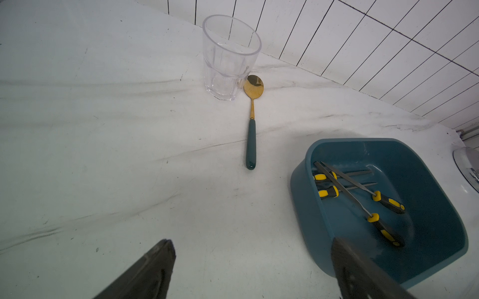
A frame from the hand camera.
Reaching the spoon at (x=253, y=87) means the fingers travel 12 millimetres to the right, 45 millimetres up and 260 millimetres forward.
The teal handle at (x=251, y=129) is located 192 millimetres from the end effector's fingertips.
